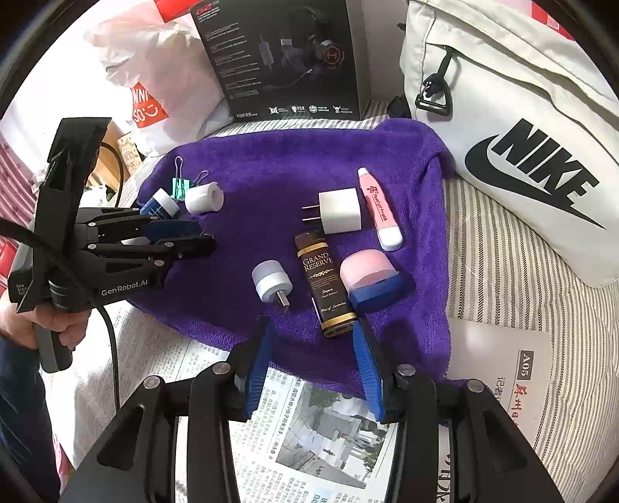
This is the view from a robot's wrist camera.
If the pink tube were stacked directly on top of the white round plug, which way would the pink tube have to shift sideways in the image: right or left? Left.
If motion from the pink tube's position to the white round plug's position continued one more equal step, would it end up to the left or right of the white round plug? Left.
